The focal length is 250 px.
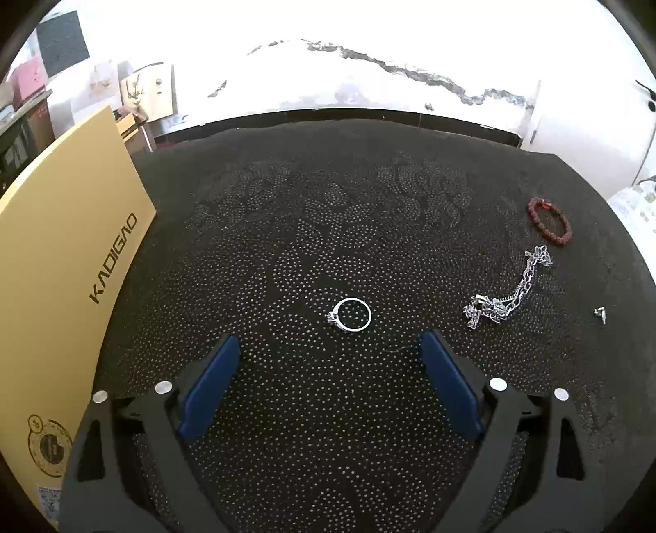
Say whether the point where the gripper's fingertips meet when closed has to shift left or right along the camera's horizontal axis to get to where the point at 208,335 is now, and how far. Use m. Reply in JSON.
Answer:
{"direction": "left", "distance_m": 0.064}

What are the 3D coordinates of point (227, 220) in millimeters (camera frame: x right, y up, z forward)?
(-73, 33, 170)

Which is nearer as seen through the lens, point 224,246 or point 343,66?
point 224,246

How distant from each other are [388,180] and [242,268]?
0.14 metres

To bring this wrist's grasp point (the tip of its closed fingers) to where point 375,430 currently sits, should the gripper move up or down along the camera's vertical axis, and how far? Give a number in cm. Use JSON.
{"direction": "down", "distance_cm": 3.7}

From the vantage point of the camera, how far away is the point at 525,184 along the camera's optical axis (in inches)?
8.34

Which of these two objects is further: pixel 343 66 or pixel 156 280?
pixel 343 66

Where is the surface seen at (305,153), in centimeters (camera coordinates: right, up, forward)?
(-2.3, 11.0, 22.6)

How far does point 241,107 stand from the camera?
1.16 m

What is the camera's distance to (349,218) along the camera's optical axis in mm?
169

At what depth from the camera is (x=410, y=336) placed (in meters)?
0.12

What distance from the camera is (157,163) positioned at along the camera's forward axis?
241 mm

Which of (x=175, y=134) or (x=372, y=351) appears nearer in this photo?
(x=372, y=351)

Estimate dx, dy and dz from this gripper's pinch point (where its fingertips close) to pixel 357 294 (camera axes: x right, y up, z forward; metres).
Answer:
(0.015, 0.020, 0.004)

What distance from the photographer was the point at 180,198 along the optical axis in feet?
0.63

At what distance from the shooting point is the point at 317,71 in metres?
1.03

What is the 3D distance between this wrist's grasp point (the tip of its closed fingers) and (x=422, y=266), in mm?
68

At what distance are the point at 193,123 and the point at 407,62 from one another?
128.4 centimetres

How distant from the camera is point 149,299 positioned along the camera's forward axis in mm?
130

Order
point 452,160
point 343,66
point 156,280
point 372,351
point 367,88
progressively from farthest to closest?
point 367,88 → point 343,66 → point 452,160 → point 156,280 → point 372,351

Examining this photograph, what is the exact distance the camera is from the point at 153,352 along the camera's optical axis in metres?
0.11

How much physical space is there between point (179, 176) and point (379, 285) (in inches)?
8.83

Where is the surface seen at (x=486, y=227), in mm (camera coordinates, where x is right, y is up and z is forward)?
(121, 30, 166)

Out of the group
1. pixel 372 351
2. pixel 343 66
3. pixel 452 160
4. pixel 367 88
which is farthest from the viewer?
pixel 367 88

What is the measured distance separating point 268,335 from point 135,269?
118 millimetres

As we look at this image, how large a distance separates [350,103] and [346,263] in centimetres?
139.3

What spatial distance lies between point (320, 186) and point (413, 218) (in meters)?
0.08
